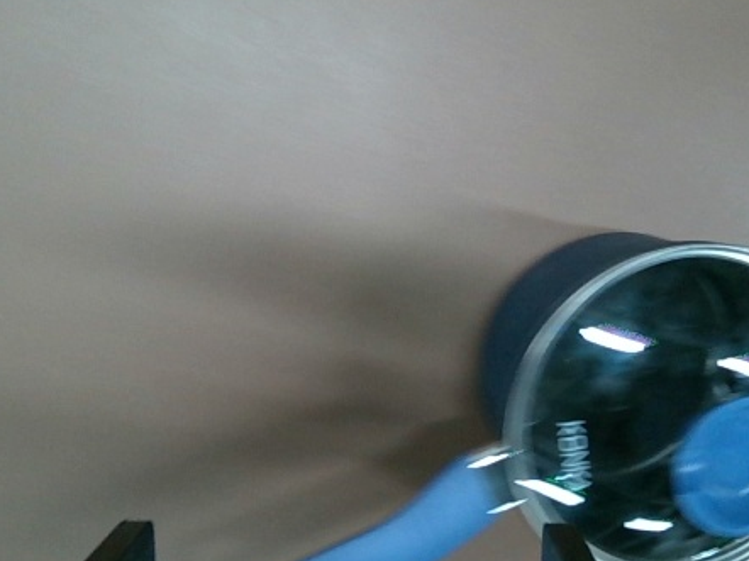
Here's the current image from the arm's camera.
(1) Find the pot. Give the pixel, then the depth in inches.
Solution: (641, 382), 12.1 in
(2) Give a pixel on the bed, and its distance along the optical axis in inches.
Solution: I can't tell, because I don't see any bed.
